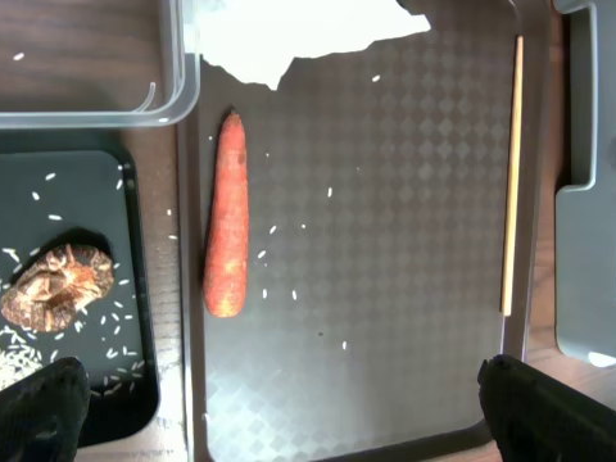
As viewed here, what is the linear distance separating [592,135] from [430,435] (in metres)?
0.296

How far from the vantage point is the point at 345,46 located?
0.938 ft

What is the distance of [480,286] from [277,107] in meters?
0.237

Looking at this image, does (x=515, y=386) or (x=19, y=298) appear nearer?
(x=515, y=386)

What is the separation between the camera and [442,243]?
14.07 inches

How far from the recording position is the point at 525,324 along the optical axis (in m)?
0.398

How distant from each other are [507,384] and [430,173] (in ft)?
0.905

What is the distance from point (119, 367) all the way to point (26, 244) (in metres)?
0.101

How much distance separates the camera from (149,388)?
28.5 centimetres

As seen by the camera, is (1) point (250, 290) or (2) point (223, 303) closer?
(2) point (223, 303)

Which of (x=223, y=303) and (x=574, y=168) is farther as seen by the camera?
(x=574, y=168)

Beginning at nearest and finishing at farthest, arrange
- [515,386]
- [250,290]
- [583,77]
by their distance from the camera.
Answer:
[515,386]
[250,290]
[583,77]

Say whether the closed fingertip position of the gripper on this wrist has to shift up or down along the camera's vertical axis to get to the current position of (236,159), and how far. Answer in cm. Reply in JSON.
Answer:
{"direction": "up", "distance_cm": 8.1}

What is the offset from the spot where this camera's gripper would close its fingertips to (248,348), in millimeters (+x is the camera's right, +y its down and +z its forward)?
(-39, 53, 214)

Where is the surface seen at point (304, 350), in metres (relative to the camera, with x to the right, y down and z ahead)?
(-0.003, 0.093, 0.325)

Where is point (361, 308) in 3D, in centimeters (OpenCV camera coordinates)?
(4.2, 6.2, 33.8)

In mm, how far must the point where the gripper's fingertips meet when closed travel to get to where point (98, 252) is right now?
203

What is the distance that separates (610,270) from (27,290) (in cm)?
43.9

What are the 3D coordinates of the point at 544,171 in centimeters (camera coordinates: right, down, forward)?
(21.5, -5.4, 38.8)

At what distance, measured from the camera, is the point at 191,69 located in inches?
7.49

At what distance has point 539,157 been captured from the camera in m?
0.381

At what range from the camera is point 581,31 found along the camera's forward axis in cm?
36.4

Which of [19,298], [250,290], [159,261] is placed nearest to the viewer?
[19,298]

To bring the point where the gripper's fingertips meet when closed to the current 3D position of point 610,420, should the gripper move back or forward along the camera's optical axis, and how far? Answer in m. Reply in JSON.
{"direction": "back", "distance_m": 0.028}

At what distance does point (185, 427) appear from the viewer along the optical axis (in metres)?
0.300

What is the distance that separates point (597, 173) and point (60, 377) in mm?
415

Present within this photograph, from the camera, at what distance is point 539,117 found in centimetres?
37.6
